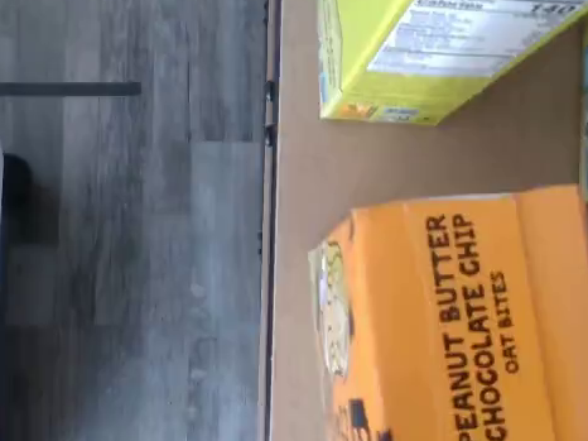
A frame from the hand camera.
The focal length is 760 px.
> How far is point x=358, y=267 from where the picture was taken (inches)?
6.3 inches.
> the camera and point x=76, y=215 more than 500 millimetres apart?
Yes.
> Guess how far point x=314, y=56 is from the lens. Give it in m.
0.314 metres.
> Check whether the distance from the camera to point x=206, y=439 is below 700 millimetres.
No.
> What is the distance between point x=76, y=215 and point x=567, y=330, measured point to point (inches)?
36.8 inches.
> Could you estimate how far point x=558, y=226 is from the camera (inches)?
6.3 inches.
